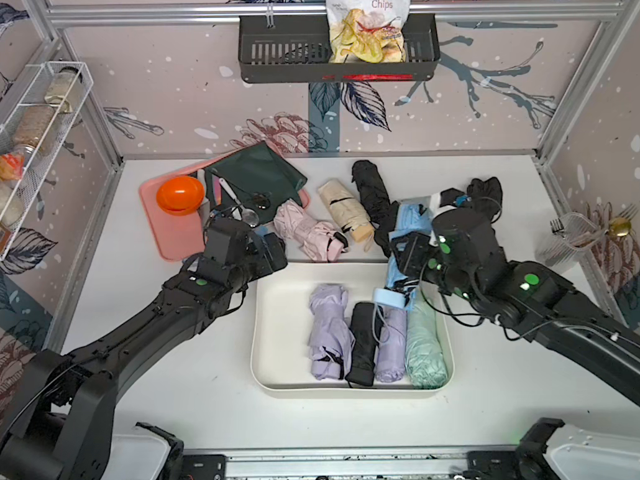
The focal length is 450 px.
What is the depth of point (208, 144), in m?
1.251
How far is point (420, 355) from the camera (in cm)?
81.0
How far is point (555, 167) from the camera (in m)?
1.268
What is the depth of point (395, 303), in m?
0.744
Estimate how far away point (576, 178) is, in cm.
114.6
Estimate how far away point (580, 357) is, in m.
0.489
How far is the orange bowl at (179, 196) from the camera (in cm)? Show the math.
Endpoints: (156, 196), (202, 196)
Actual size ~ 10.8 cm
Size in the image = 202 - 156 = 46 px
Distance = focal length * actual size / size in the image = 450 * 10.8 / 46 = 105.7 cm
